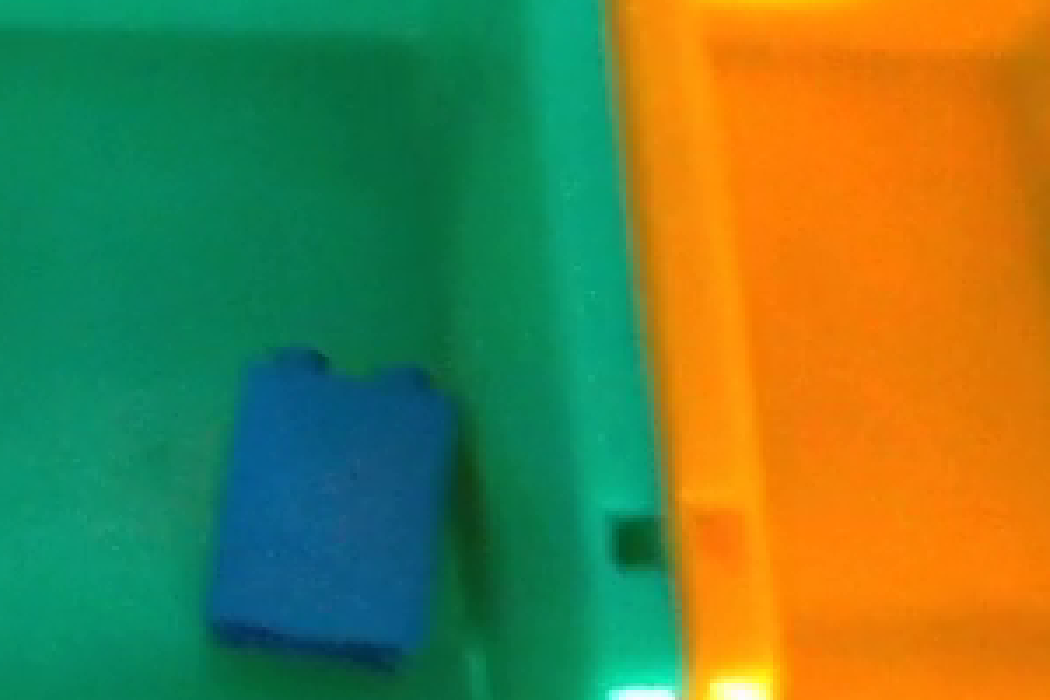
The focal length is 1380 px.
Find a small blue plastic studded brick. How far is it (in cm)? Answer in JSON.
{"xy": [337, 474], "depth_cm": 20.0}
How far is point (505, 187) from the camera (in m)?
0.19
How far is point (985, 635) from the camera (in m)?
0.24
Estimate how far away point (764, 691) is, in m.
0.15
